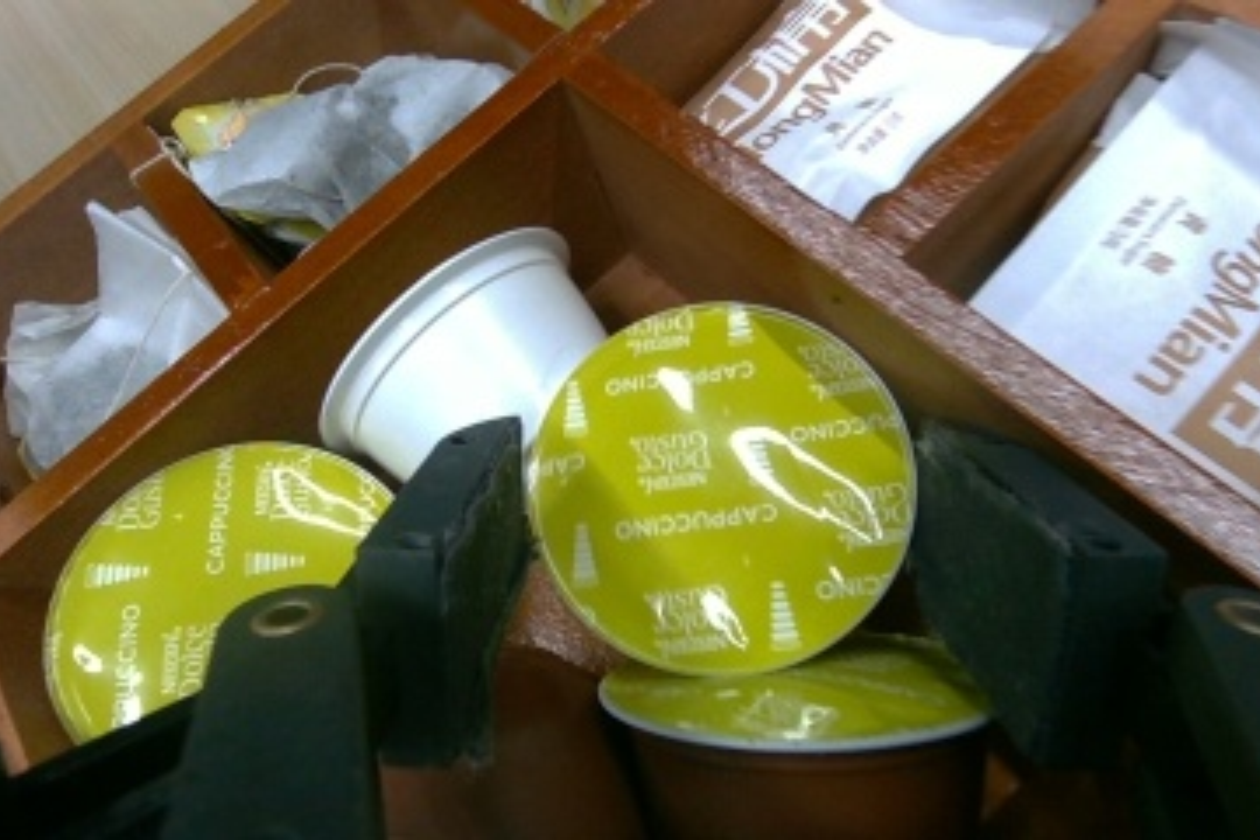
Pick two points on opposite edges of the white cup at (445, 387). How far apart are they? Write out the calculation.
True span ≈ 4.3 cm
Endpoints: (375, 459), (565, 268)
Span in the image = sqrt((565 - 375)^2 + (459 - 268)^2) = 269 px
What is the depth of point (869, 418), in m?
0.11
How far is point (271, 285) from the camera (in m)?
0.12
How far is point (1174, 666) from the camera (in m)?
0.06
